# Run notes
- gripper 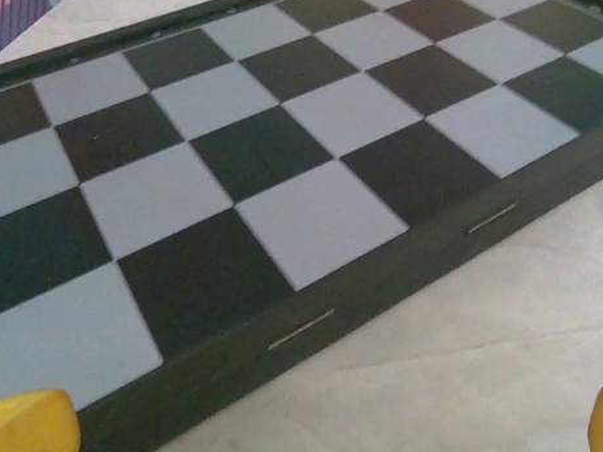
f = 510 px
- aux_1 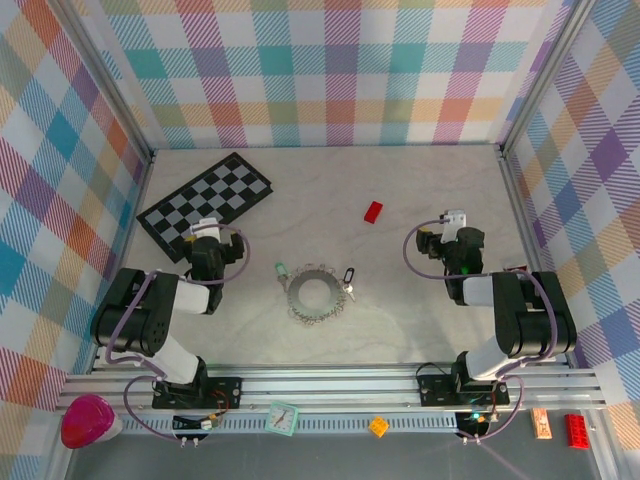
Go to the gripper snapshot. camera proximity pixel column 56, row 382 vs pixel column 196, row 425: Pixel column 56, row 382
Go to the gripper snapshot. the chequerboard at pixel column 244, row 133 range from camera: 7.5 in
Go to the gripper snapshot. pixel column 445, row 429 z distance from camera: 6.0 in
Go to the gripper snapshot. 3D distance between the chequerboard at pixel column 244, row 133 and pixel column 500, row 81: 4.2 in
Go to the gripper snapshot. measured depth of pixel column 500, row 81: 8.0 in
